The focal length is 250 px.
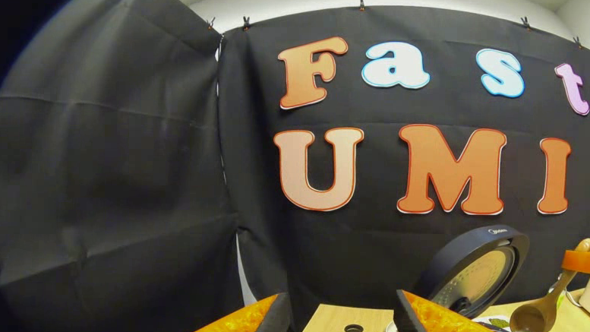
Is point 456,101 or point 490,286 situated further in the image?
point 456,101

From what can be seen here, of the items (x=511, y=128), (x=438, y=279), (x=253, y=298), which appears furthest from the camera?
(x=253, y=298)

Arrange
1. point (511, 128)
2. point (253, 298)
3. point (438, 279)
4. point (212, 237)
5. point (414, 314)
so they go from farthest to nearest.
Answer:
point (253, 298), point (212, 237), point (511, 128), point (438, 279), point (414, 314)

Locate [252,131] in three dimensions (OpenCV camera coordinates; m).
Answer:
(-0.177, -0.161, 0.986)

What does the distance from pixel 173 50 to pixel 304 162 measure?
0.729 metres

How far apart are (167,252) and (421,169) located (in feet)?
2.775

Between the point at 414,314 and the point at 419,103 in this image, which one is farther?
the point at 419,103

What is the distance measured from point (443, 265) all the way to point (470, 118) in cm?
63.9

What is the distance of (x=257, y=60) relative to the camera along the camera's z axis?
98.4 centimetres

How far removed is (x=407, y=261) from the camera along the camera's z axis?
2.246 ft

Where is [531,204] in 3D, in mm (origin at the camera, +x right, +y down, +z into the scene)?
(779, 118, 512)

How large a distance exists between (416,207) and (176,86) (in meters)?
0.969

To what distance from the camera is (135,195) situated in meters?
0.585

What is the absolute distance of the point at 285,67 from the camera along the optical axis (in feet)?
3.015

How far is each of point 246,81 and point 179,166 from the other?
50.9cm

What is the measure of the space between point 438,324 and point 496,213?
0.763m

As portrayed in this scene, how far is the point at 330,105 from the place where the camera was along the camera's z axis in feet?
2.715

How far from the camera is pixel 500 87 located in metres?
0.586

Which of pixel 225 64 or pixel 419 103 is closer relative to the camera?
pixel 419 103

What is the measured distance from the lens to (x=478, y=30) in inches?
24.45

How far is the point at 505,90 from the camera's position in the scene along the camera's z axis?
57.8cm

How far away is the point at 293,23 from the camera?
3.090ft

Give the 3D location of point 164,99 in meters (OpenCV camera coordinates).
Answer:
(-0.461, -0.270, 0.735)
